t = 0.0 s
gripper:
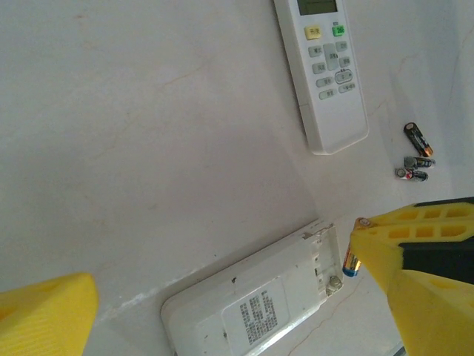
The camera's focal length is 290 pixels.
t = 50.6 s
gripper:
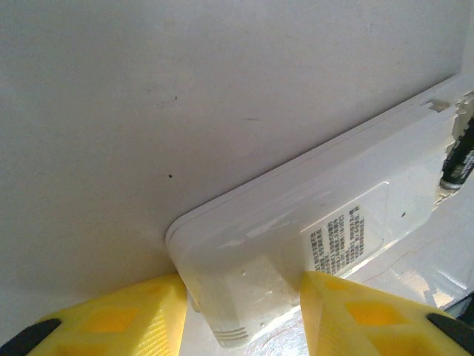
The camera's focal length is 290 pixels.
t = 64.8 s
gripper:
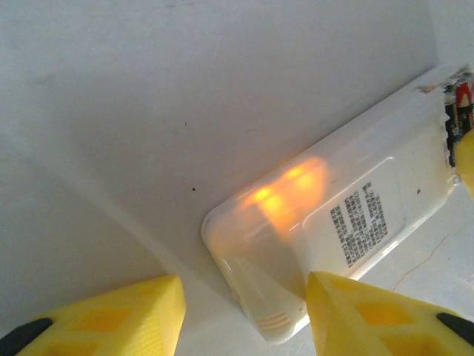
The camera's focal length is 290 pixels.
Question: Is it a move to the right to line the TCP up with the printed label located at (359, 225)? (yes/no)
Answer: Yes.

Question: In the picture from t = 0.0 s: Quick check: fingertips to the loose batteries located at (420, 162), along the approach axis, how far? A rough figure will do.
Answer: 7 inches.

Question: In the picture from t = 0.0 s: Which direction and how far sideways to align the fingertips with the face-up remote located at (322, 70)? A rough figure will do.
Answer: 2 inches right.

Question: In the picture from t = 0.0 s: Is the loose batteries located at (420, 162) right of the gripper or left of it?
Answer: Right.

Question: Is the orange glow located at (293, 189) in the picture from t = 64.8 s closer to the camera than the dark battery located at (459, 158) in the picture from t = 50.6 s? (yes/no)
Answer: Yes.

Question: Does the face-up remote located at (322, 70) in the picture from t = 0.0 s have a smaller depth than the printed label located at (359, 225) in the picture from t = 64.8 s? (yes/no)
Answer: No.

